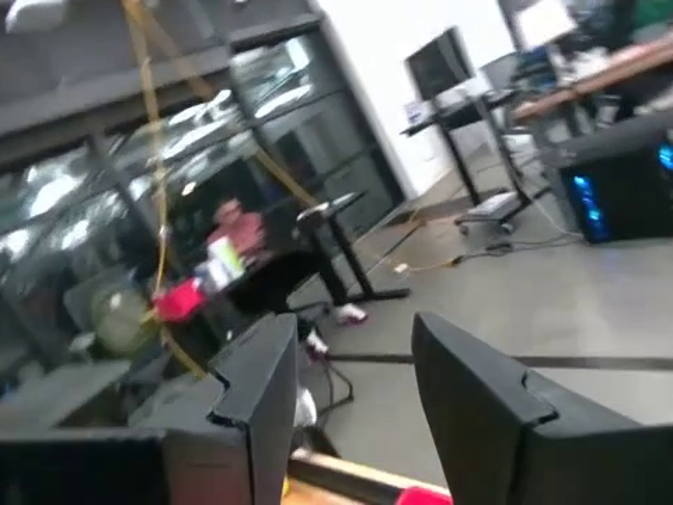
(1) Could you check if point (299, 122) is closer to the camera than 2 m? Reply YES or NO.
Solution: NO
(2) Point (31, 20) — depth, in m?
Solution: 2.88 m
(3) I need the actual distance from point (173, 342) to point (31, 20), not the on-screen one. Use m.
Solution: 2.32 m
